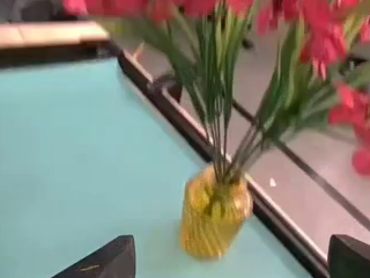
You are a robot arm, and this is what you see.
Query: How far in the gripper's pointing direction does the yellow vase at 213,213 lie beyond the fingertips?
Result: 24.7 centimetres
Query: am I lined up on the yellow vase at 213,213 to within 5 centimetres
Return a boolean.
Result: false
